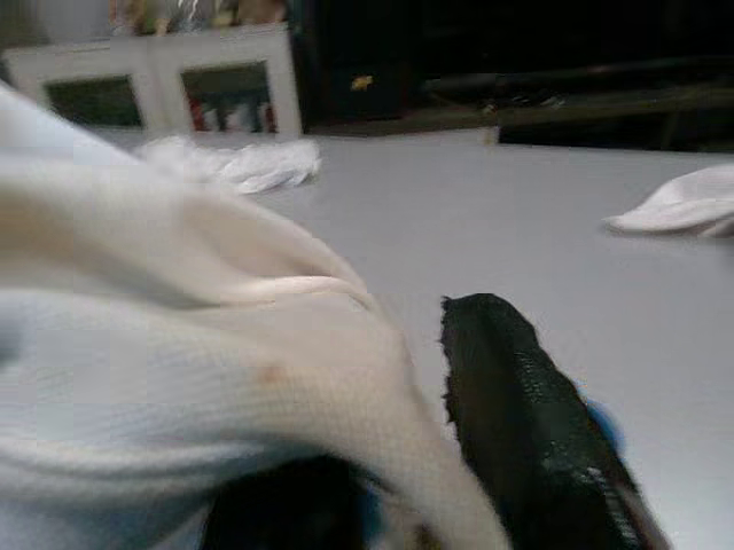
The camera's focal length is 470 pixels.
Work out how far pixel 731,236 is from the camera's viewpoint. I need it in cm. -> 39 cm.
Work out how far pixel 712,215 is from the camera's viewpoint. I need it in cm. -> 40 cm.
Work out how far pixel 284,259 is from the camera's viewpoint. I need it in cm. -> 10 cm.
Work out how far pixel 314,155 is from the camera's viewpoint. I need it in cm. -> 70 cm.
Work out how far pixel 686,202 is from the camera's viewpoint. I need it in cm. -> 44 cm.
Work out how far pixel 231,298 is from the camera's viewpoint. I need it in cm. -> 8 cm.
